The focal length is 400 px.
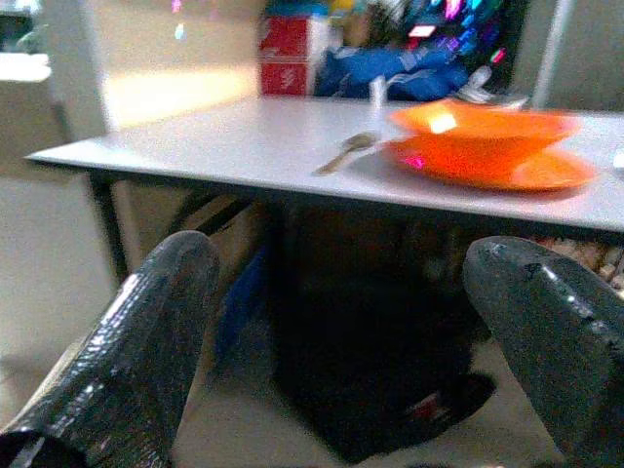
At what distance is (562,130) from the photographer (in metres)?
0.422

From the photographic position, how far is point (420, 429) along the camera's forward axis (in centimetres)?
85.7

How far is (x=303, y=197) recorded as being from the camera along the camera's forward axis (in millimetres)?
410

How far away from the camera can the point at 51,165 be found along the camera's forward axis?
0.493 m

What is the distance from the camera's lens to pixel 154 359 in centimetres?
6.5

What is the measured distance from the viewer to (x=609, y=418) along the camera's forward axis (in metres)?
0.061

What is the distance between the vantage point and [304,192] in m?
0.407

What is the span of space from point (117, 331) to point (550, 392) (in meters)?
0.075

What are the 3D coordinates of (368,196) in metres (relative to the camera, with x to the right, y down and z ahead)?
(0.057, -0.031, 0.392)

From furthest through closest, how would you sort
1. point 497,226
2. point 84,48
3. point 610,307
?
point 84,48 → point 497,226 → point 610,307

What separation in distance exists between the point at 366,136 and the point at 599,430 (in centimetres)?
53.0

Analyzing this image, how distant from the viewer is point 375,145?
564 mm

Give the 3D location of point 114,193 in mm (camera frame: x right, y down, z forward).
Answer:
(-279, -50, 569)

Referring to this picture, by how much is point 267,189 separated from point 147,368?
0.362m

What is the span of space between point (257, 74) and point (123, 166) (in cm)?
70.4

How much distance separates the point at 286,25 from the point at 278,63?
9.4cm

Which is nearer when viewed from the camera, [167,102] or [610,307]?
[610,307]

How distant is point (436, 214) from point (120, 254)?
18.33 inches

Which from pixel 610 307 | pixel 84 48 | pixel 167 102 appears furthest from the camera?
pixel 167 102

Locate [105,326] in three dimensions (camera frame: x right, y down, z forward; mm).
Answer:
(-32, 15, 62)

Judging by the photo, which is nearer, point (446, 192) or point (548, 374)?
point (548, 374)

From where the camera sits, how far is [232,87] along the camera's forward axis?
3.161ft

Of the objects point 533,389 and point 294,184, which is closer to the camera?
point 533,389
